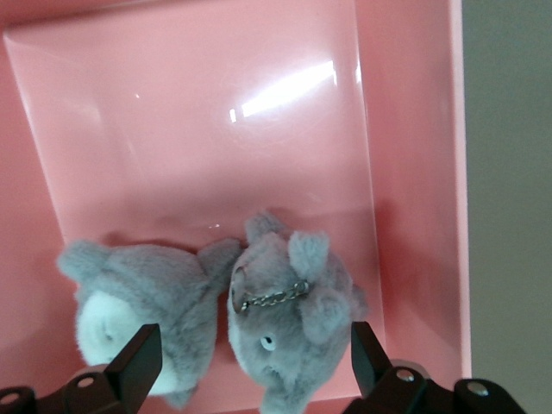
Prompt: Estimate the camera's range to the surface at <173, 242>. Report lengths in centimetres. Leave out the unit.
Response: 23.4

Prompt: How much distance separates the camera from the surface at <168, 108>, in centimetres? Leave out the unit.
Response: 21.3

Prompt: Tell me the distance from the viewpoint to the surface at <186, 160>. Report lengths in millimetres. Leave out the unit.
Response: 221

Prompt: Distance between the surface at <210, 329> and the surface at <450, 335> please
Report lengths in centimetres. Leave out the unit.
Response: 13.1

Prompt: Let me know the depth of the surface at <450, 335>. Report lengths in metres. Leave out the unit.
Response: 0.147

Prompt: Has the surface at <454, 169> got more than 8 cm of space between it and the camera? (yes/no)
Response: yes

